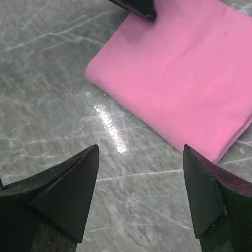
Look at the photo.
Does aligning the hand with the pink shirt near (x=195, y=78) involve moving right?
yes
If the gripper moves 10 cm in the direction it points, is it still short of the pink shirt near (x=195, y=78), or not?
yes
